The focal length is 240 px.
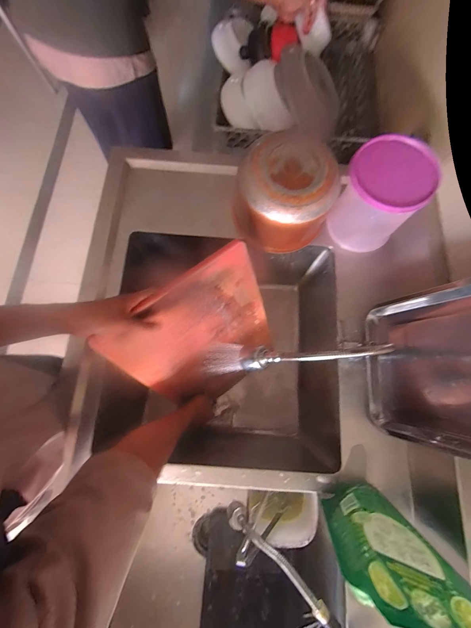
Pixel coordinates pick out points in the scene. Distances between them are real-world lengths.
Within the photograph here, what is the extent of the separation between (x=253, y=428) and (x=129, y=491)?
1.611 feet

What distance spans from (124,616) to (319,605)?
0.586 metres

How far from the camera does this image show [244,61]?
2.302 ft

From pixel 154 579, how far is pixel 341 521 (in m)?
0.630

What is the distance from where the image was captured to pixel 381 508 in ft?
1.328

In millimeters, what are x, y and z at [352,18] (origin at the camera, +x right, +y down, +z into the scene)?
(384, -972, 805)

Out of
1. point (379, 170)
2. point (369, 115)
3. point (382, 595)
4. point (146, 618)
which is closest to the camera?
point (382, 595)

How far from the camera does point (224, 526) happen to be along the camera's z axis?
0.704 m

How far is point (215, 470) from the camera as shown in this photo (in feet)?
1.577

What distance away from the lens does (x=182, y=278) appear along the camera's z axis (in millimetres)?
438

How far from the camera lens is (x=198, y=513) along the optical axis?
0.708 metres

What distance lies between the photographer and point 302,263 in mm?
708

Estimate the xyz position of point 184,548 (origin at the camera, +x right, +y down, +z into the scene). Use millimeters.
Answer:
(-146, 666, 697)

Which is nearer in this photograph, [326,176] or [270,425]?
[326,176]

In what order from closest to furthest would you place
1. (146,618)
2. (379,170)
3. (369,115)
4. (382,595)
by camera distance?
1. (382,595)
2. (379,170)
3. (146,618)
4. (369,115)

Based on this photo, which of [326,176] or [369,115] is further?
[369,115]

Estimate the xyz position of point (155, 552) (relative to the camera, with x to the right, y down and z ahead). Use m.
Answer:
(-0.227, 0.679, 0.696)

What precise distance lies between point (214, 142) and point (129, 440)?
0.774 meters

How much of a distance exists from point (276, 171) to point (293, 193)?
0.055 m

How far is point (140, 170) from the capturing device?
0.638 meters

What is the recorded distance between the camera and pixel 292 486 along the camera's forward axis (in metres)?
0.469

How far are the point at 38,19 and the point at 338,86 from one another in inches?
37.43

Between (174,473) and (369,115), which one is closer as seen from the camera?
(174,473)
